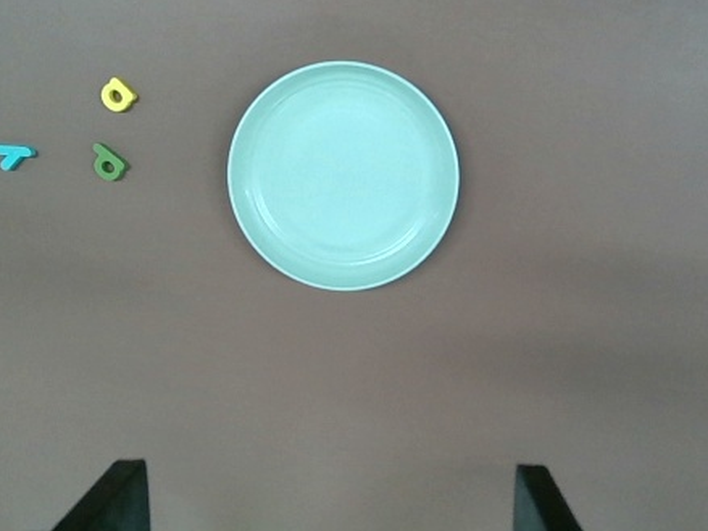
From the end effector fingertips to the blue plate at (344, 168) it is 41.4 cm.
